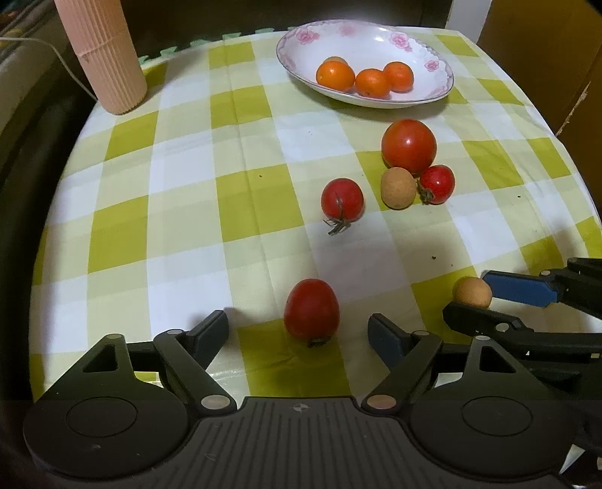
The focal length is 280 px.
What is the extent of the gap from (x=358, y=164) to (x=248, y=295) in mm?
131

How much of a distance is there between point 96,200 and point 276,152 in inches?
6.41

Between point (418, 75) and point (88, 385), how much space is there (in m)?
0.36

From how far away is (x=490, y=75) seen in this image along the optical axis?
27.3 centimetres

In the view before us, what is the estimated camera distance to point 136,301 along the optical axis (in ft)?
0.54

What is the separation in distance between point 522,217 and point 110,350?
29.9 centimetres

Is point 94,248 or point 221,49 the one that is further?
point 221,49

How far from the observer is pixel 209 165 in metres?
0.21

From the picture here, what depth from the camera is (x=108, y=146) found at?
22.0cm

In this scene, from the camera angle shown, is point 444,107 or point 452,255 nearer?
point 452,255

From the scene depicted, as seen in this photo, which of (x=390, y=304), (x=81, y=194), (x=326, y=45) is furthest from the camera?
(x=326, y=45)

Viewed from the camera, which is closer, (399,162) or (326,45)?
(399,162)

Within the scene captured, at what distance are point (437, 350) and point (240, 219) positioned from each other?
149 millimetres

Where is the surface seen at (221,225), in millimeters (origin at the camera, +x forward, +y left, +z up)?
(188, 54, 20)

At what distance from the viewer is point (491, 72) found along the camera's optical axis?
27.6cm

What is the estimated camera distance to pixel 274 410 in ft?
0.19

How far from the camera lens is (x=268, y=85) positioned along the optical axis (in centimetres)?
25.0

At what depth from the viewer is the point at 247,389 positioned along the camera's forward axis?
147mm

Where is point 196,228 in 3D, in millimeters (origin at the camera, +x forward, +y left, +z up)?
(187, 72, 18)

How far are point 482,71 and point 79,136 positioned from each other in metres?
0.54

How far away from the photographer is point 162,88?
10.06 inches

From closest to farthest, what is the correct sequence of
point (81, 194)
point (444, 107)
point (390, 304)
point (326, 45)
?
1. point (390, 304)
2. point (81, 194)
3. point (444, 107)
4. point (326, 45)

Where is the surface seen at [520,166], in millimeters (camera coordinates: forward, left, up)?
(216, -231, 93)
